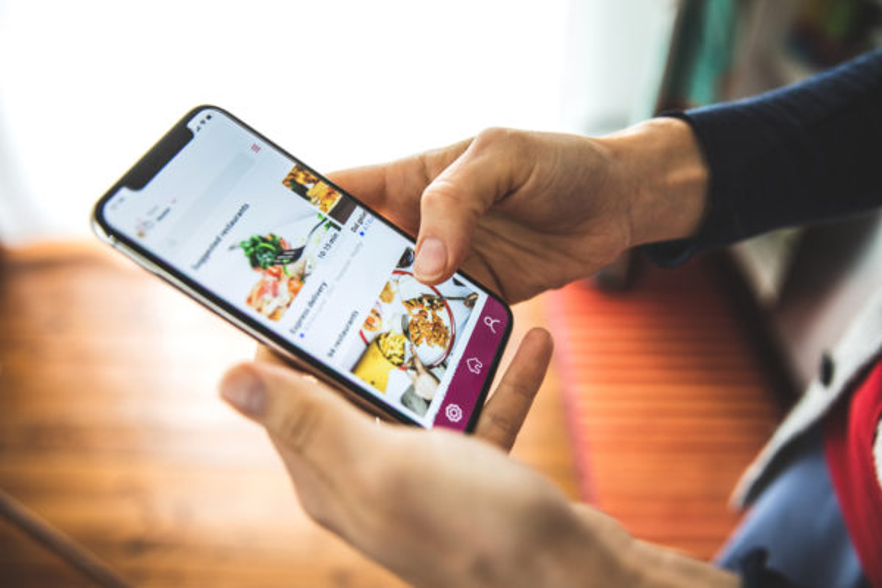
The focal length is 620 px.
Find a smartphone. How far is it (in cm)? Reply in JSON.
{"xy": [305, 271], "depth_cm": 21.5}
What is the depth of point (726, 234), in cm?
25.7
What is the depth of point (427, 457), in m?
0.151
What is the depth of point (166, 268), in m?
0.193
